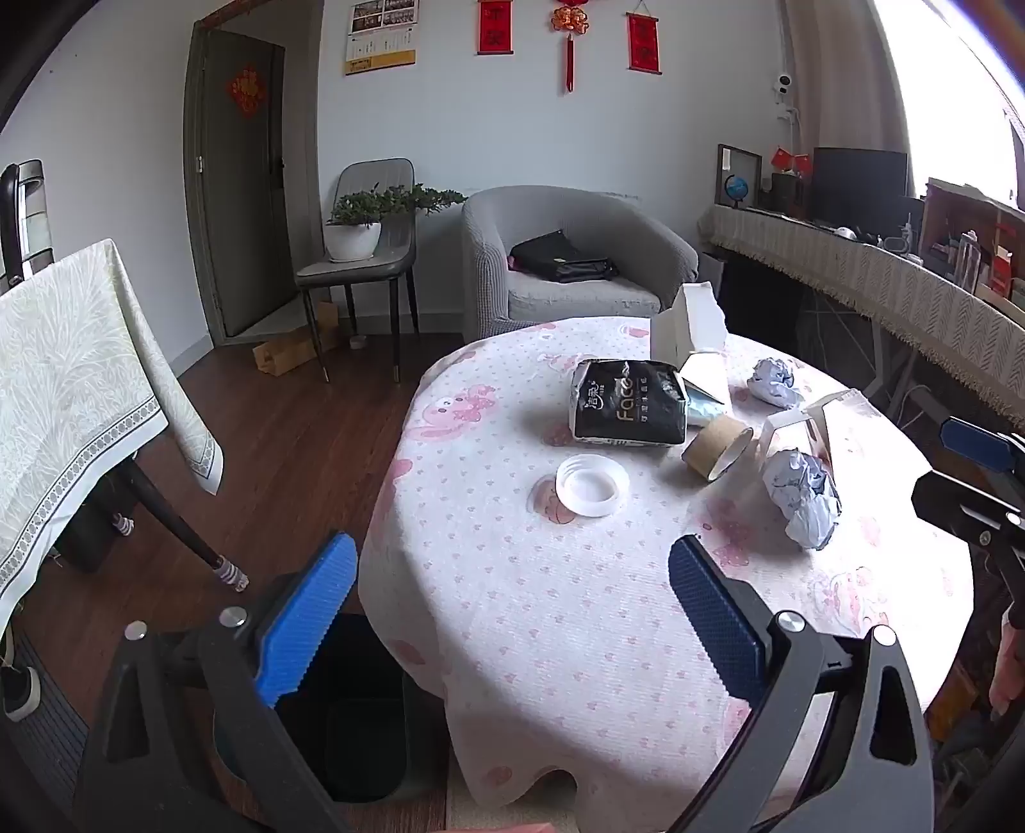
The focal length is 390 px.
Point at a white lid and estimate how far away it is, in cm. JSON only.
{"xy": [591, 486], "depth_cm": 21.1}
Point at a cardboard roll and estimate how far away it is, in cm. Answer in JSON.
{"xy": [718, 449], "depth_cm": 20.7}
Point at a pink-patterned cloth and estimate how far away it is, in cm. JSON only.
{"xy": [545, 641], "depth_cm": 14.2}
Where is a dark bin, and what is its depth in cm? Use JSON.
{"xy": [359, 705], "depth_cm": 48.6}
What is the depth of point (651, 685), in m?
0.122
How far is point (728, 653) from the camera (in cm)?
6.8
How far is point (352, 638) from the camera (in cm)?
40.2
